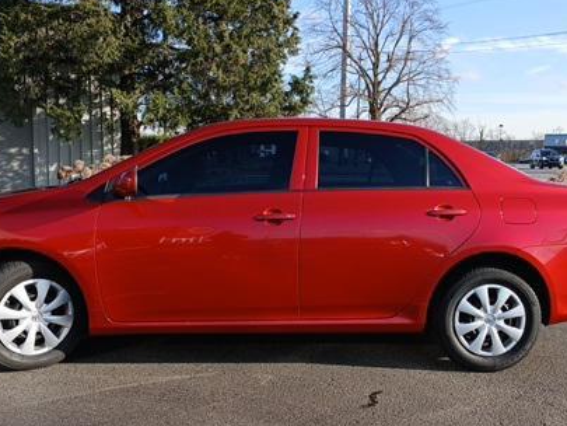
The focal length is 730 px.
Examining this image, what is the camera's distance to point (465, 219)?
4959 mm

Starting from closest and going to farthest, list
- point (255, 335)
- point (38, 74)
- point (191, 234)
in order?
point (191, 234) < point (255, 335) < point (38, 74)

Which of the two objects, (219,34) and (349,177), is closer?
(349,177)

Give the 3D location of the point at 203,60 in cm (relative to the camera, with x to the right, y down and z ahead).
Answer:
(-224, -427, 2081)

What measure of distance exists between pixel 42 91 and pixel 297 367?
17.2 meters

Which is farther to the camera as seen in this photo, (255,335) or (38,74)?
(38,74)

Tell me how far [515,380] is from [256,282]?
73.9 inches

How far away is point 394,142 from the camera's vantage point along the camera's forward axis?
5.18 meters

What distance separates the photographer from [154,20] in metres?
20.5

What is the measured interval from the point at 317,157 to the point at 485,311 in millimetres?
1570

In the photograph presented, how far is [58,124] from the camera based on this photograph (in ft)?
68.9

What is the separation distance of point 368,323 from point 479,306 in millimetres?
776

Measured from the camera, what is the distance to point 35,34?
63.2ft

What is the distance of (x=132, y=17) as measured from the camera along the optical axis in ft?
68.8

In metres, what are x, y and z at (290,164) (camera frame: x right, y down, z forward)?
(0.05, -0.33, 5.05)

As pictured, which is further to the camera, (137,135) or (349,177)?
(137,135)

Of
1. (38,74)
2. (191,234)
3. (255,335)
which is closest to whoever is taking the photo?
(191,234)

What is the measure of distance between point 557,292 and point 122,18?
58.9ft

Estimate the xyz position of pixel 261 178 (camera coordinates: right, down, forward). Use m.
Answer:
(-0.15, -0.23, 5.03)

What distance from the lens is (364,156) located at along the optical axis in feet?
16.8

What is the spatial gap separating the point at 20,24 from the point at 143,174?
16.0 metres

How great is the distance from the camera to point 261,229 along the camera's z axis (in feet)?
16.0

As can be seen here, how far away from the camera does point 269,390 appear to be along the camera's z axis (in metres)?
4.64
